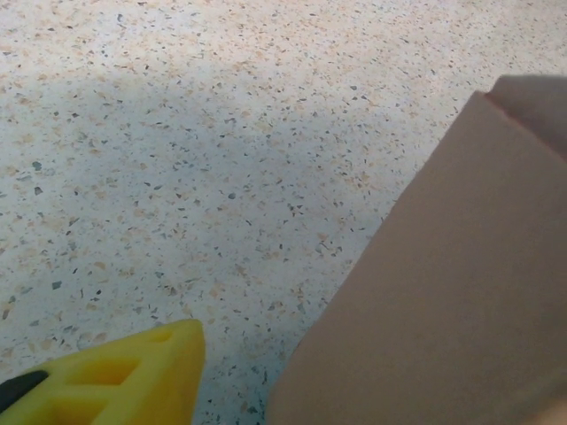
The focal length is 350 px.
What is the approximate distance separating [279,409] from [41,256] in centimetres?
10.0

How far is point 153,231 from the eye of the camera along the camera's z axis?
0.14m

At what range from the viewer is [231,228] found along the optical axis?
148 mm

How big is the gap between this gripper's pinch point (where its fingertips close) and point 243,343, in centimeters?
4.1

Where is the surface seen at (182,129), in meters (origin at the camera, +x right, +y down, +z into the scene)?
(-0.048, -0.040, 0.165)

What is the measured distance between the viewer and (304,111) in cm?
19.1

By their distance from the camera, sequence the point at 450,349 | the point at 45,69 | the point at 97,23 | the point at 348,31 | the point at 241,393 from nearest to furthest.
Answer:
the point at 450,349
the point at 241,393
the point at 45,69
the point at 97,23
the point at 348,31

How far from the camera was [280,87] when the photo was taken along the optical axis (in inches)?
7.70

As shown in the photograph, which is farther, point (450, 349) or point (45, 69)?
point (45, 69)

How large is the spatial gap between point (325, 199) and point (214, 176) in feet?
0.17

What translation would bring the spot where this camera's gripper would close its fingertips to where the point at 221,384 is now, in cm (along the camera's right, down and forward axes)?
(-2.3, 2.6, 2.6)

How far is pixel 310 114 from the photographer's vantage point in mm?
191

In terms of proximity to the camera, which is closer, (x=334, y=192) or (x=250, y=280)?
(x=250, y=280)

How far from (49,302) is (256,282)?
0.241 feet

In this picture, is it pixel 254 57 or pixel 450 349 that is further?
pixel 254 57

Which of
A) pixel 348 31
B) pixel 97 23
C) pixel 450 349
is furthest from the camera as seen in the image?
pixel 348 31

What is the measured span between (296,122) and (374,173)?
0.05m

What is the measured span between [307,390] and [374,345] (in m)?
0.03

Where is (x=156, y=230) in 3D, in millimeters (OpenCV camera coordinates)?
(-51, 8, 139)

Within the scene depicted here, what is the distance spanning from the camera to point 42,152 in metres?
0.14

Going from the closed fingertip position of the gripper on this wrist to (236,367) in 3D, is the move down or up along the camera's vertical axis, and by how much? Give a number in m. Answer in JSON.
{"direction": "down", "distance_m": 0.021}

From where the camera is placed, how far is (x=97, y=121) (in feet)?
0.51

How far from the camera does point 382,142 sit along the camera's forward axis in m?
0.20

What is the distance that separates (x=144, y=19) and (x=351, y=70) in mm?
126

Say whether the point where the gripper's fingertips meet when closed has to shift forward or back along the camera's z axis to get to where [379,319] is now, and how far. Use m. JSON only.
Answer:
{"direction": "back", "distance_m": 0.028}

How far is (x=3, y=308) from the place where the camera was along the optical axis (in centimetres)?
11.4

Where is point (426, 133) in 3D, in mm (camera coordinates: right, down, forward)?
(87, -48, 208)
